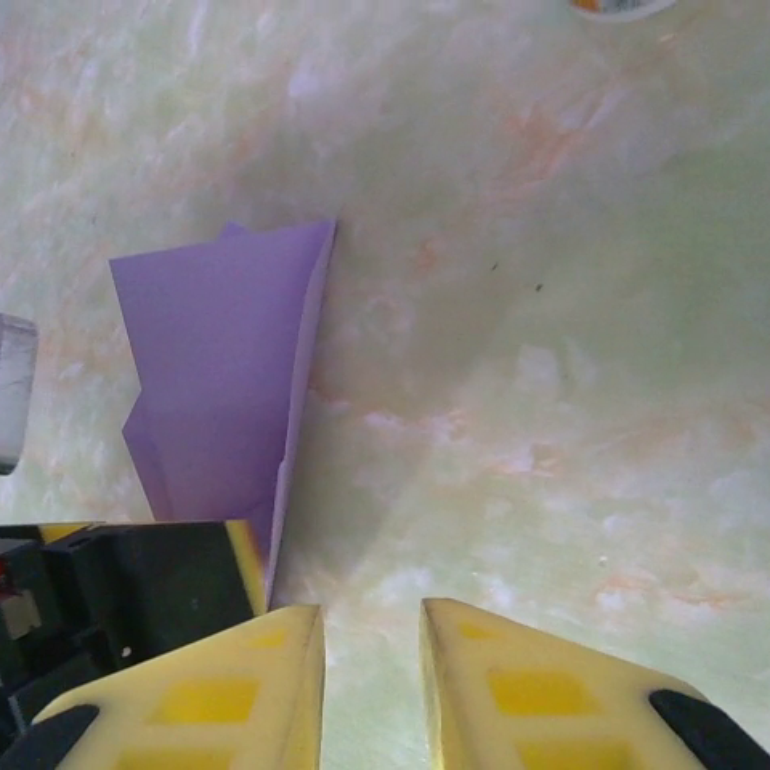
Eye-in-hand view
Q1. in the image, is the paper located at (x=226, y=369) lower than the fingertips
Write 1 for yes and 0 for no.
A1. 0.

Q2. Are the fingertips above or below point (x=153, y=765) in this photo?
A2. In the photo, the fingertips are above point (x=153, y=765).

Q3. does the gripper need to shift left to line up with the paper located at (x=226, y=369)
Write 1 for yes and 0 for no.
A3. 1

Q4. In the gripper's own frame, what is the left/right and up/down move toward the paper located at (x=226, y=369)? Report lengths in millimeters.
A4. Shift 54 mm to the left and 26 mm down.

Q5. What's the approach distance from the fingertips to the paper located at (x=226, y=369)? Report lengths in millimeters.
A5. Roughly 160 mm ahead of the tips.

